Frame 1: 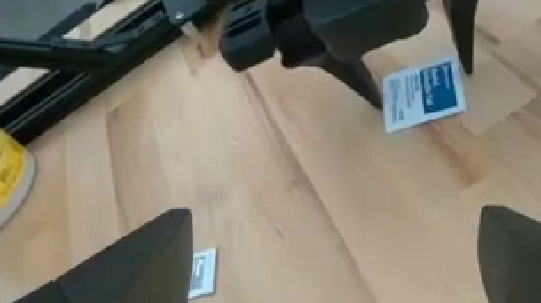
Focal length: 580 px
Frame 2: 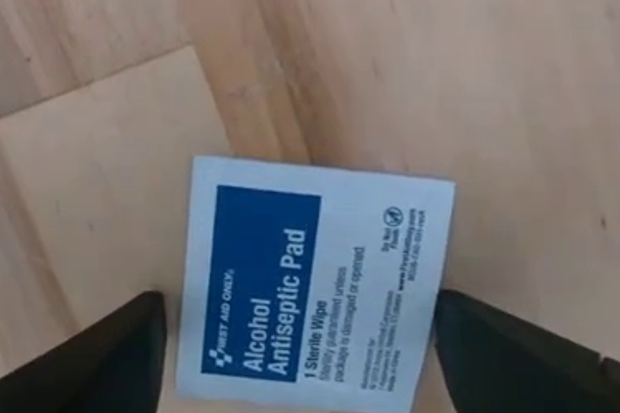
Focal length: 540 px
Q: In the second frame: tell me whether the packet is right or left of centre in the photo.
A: left
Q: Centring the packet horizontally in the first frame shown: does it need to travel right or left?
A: left
